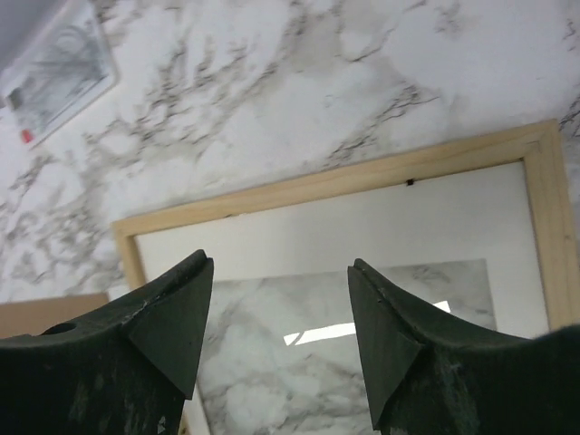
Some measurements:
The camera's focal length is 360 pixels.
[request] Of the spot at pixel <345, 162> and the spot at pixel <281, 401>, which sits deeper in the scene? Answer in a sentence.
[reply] The spot at pixel <281, 401> sits farther back.
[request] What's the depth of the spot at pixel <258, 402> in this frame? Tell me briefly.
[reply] 0.31 m, roughly.
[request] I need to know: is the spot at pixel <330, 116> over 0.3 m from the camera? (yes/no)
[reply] no
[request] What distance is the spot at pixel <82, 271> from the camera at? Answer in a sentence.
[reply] The camera is 0.39 m from the spot at pixel <82, 271>.
